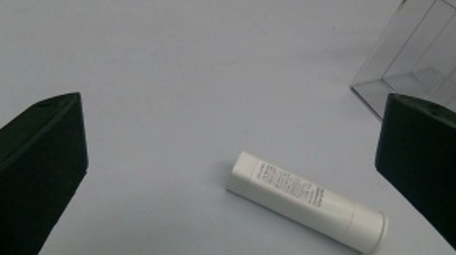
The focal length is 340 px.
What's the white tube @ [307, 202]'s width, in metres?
0.025 m.

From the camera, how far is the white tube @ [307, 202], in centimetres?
19.2 cm.

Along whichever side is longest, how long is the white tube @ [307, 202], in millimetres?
91 mm.

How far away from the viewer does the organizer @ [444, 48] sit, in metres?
0.238 m.

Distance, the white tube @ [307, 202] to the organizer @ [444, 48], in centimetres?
15.4 cm.

